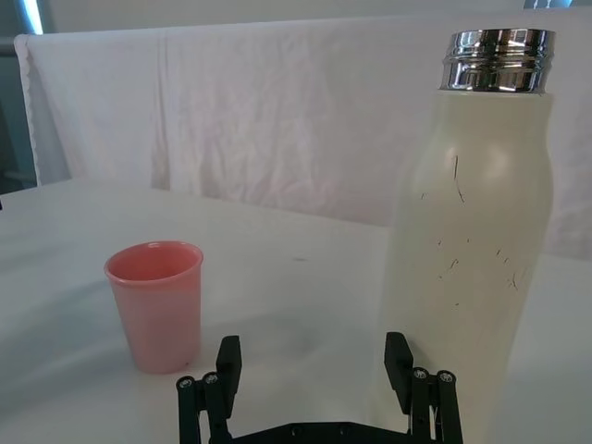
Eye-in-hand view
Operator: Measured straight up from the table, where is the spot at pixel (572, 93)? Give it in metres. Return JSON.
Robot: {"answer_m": 0.205}
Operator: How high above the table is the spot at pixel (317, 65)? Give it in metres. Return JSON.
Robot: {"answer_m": 0.241}
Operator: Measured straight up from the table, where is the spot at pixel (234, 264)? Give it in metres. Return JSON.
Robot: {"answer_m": 0.000}
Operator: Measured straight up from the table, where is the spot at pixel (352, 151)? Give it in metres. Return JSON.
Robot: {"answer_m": 0.106}
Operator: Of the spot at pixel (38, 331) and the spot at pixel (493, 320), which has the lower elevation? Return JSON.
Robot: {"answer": "spot at pixel (38, 331)"}
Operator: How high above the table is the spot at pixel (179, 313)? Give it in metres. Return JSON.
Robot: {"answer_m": 0.052}
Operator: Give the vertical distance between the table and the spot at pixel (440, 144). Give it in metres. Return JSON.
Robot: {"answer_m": 0.182}
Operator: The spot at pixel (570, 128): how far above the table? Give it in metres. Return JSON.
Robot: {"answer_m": 0.162}
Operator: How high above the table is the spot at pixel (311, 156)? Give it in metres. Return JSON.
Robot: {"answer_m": 0.092}
